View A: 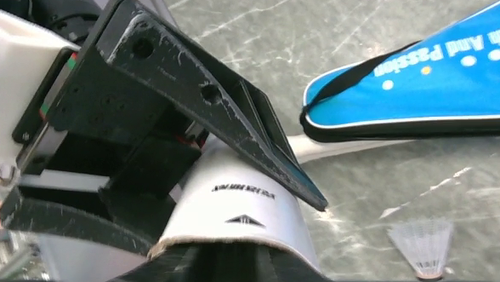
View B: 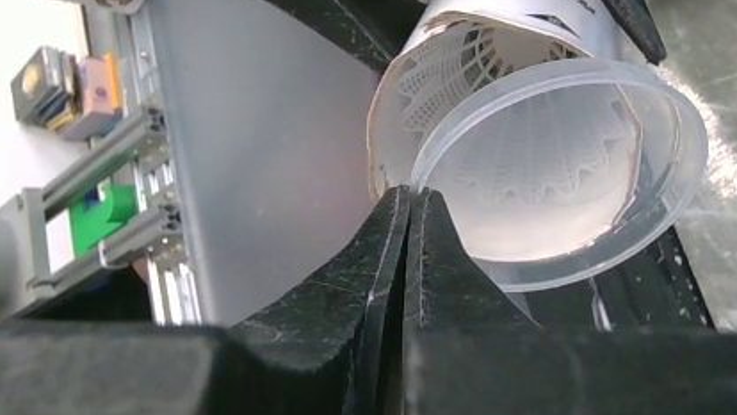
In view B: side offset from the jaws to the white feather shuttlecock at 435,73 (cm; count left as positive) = -0.4
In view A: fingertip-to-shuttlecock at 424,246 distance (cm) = 31.3
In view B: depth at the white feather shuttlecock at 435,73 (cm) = 18.1
